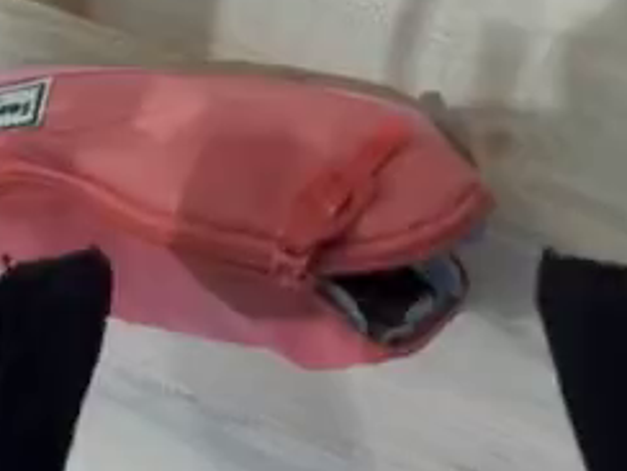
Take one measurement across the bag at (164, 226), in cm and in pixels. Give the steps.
Real size ≈ 8.8 cm
Edge pixels: (140, 323), (205, 72)
Size in the image = √((205 - 140)² + (323 - 72)²) = 259 px
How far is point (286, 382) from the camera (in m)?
0.379
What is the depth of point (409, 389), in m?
0.365
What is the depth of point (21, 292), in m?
0.160
